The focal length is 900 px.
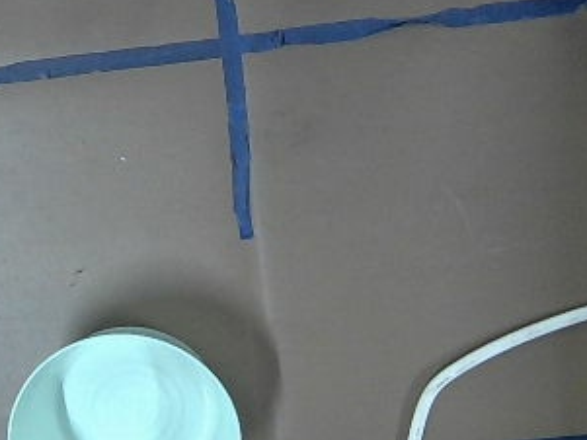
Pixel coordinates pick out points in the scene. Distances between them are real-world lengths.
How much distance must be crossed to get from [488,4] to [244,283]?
0.619 feet

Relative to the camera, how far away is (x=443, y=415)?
0.509 m

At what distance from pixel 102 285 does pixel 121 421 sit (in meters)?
0.079

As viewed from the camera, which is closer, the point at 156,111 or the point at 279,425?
the point at 156,111

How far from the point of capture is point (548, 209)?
1.598 ft

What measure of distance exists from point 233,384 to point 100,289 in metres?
0.090

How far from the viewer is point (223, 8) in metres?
0.450

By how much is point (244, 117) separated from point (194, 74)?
3.4cm

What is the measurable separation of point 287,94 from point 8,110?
0.144m

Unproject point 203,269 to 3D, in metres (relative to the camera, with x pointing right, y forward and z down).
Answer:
(-0.048, 0.480, 0.027)

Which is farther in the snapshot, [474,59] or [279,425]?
[279,425]

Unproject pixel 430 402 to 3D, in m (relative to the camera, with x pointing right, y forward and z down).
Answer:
(0.074, 0.503, 0.100)

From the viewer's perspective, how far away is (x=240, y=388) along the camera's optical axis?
1.630ft

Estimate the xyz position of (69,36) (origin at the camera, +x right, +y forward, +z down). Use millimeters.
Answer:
(-113, 447, -93)

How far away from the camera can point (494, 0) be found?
1.511 ft

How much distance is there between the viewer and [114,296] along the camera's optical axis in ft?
1.573

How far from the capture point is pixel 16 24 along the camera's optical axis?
44.3 centimetres

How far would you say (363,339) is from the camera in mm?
496

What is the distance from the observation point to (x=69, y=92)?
453mm

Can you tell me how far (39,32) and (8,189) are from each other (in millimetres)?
84

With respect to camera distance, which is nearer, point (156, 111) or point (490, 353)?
point (156, 111)
